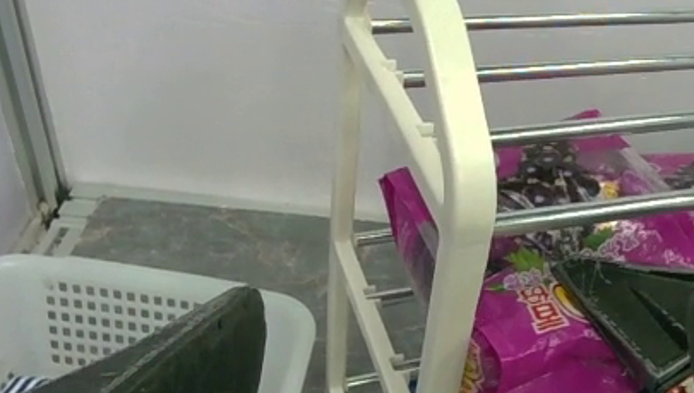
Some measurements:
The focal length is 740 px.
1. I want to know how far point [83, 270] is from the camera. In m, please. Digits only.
0.609
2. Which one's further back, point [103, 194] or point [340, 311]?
point [103, 194]
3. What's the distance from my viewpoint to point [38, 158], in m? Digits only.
0.832
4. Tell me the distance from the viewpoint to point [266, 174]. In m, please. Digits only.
0.840
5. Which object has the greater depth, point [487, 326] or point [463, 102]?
point [487, 326]
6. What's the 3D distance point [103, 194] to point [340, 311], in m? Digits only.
0.398
